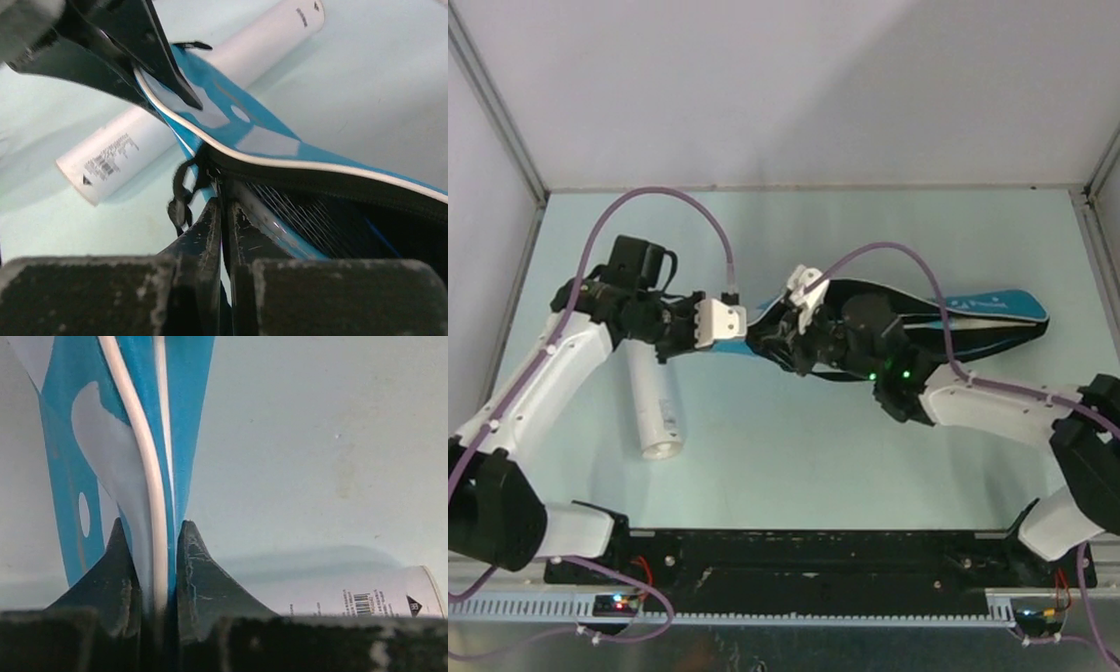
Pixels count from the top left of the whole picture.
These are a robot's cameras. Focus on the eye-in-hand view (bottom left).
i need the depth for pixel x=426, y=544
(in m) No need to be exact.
around 0.29 m
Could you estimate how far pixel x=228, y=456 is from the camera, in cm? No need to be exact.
around 29 cm
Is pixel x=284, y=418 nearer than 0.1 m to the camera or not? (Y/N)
N
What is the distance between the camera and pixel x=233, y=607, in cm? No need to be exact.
around 8 cm
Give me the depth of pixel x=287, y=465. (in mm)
around 286 mm
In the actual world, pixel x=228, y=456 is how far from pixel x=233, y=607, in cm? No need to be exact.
around 22 cm
